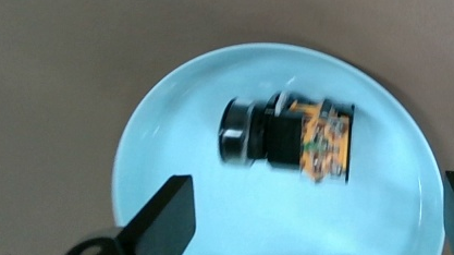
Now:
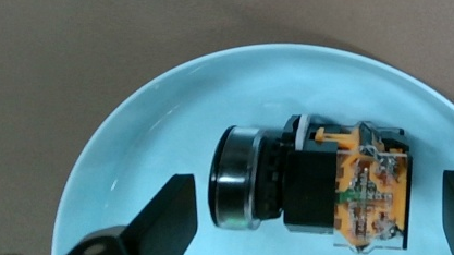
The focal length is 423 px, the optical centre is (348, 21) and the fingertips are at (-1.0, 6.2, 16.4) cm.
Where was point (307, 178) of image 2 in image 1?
[283, 135]
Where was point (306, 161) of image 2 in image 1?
[281, 124]
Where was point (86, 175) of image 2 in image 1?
[135, 131]
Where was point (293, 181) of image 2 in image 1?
[273, 137]
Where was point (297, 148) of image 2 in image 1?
[276, 115]
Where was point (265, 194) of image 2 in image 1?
[254, 144]
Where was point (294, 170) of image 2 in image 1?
[273, 130]
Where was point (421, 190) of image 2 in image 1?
[364, 145]
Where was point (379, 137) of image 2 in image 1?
[334, 108]
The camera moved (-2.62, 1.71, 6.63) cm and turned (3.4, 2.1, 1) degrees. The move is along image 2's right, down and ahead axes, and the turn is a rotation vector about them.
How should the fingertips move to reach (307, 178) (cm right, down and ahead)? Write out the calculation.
Match in image 1: (283, 135)
Lens distortion: small
Corrected for the turn = (283, 135) rotated by (-3.4, -2.1, -1) degrees = (268, 165)
Disparity in x = 268 - 307 = -39 px
Pixels from centre = 268 - 348 = -80 px
Depth = (focal length * move right - pixels from centre * move ahead) / disparity = (423 * (-2.62) - (-80) * 6.63) / (-39) = (-1108.26 - (-530.4)) / (-39) = -577.86 / (-39) = 14.8 cm
Right of the camera = (x - centre x) * depth / focal length = (307 - 348) * 14.8 / 423 = -1.4 cm
Down from the camera = (y - centre y) * depth / focal length = (178 - 21) * 14.8 / 423 = 5.5 cm
Offset = (right, down, depth) - fingertips = (-1.4, 5.5, 14.8) - (-1.0, 6.2, 16.4) = (-0.4, -0.7, -1.6) cm
Is that point where the fingertips would close? yes
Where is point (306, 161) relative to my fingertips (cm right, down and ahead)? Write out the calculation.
Match in image 1: (281, 124)
Lens distortion: small
Corrected for the turn = (281, 124) rotated by (-3.4, -2.1, -1) degrees = (266, 153)
Disparity in x = 266 - 306 = -40 px
Pixels from centre = 266 - 348 = -82 px
Depth = (focal length * move right - pixels from centre * move ahead) / disparity = (423 * (-2.62) - (-82) * 6.63) / (-40) = (-1108.26 - (-543.66)) / (-40) = -564.6 / (-40) = 14.1 cm
Right of the camera = (x - centre x) * depth / focal length = (306 - 348) * 14.1 / 423 = -1.4 cm
Down from the camera = (y - centre y) * depth / focal length = (161 - 21) * 14.1 / 423 = 4.7 cm
Offset = (right, down, depth) - fingertips = (-1.4, 4.7, 14.1) - (-1.0, 6.2, 16.4) = (-0.4, -1.5, -2.3) cm
Is that point where the fingertips would close? maybe
